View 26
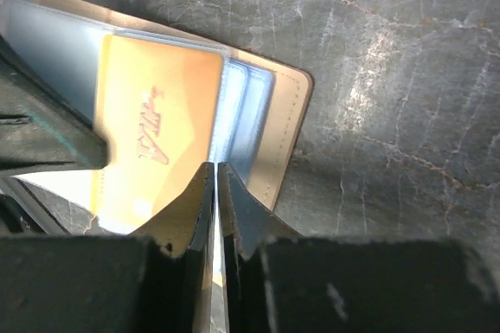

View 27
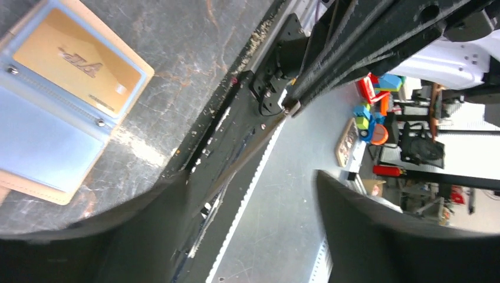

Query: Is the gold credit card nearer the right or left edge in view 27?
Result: left
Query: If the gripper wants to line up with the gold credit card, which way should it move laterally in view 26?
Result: left
